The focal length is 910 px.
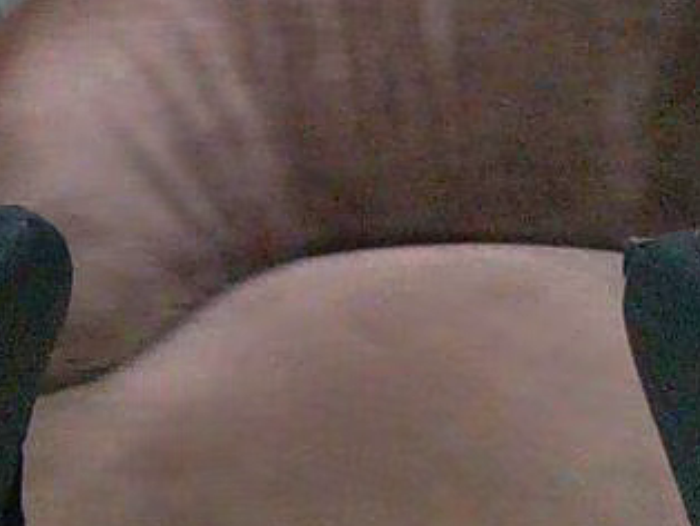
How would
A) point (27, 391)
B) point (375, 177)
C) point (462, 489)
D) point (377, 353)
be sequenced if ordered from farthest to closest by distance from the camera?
point (375, 177), point (377, 353), point (462, 489), point (27, 391)

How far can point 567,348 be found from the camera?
0.715 m

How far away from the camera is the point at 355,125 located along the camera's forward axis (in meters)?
0.843

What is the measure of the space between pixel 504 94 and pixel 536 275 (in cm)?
16.1

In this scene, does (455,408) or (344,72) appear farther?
(344,72)

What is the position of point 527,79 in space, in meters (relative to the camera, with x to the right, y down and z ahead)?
(0.154, -0.162, 0.806)

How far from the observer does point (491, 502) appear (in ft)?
1.942

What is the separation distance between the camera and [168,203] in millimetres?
808

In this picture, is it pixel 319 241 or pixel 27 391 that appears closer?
pixel 27 391

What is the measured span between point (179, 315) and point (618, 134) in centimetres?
41.9

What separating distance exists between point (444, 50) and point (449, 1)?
1.70 inches

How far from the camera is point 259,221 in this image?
870 mm

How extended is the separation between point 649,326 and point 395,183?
770 millimetres

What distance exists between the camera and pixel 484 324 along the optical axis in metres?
0.752

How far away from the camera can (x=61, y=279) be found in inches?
3.82

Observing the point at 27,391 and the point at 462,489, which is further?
the point at 462,489

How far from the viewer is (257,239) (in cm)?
87.6

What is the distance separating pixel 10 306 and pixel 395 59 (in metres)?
0.768

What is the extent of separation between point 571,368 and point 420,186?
0.247 meters

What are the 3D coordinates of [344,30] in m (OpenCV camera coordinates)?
(-0.006, -0.212, 0.821)

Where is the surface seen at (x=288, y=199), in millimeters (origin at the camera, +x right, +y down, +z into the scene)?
(-60, -61, 870)

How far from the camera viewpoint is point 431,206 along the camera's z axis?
873mm

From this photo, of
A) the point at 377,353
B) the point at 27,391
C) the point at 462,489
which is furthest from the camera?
the point at 377,353
